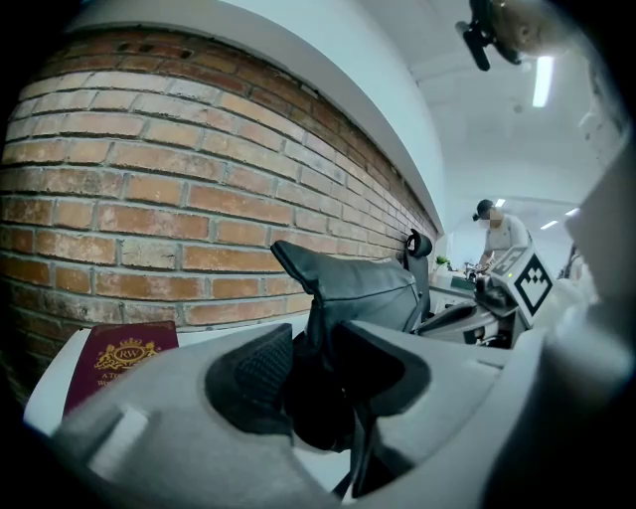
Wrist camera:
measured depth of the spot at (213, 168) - 9.4 in
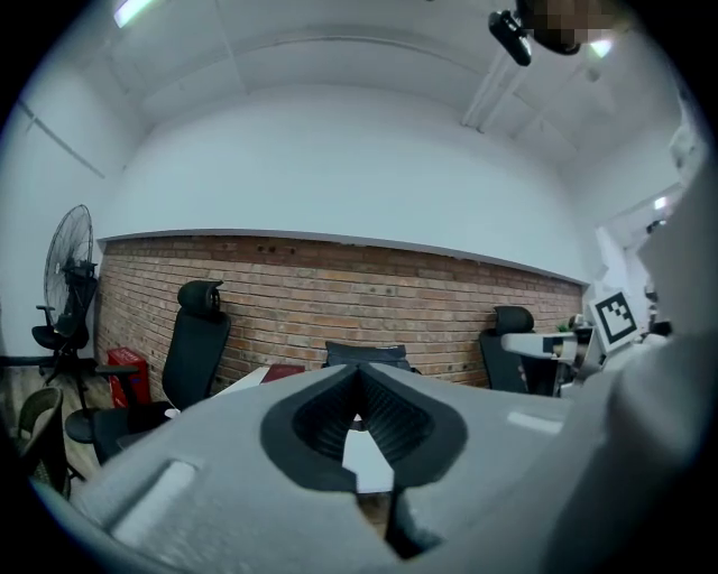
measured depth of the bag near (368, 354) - 23.1 in
